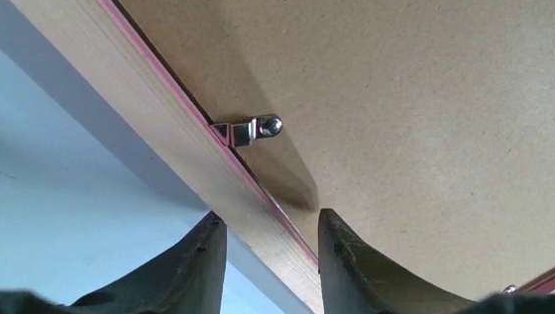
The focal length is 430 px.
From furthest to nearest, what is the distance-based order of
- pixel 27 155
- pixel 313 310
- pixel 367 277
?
1. pixel 313 310
2. pixel 27 155
3. pixel 367 277

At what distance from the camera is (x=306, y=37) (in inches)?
4.87

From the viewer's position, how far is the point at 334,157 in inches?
6.04

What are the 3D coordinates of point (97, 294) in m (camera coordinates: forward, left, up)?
(0.074, 0.032, -0.024)

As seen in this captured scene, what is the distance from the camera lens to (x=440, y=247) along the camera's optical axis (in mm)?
206

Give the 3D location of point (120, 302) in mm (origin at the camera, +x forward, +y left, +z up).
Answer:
(69, 26, -24)

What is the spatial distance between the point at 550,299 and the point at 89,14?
102mm

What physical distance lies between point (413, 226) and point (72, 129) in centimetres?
14.4

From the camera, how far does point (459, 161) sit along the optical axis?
0.174m

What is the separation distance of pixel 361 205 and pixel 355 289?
95 mm

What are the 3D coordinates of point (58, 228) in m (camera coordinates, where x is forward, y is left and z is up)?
(0.138, 0.071, -0.023)

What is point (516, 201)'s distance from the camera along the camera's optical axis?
0.203 m

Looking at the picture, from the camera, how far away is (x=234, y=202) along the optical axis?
14.4 centimetres

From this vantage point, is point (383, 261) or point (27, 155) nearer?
point (383, 261)

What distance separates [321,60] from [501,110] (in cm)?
8.2

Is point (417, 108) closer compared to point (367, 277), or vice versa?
point (367, 277)

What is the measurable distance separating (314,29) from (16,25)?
76mm

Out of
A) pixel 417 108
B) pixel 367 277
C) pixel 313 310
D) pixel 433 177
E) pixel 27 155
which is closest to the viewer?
pixel 367 277

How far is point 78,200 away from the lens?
13.5 cm

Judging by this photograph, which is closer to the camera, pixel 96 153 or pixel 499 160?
pixel 96 153

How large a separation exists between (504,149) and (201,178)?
12.7 cm

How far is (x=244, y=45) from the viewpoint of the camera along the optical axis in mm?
120

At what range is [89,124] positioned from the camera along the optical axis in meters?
0.121
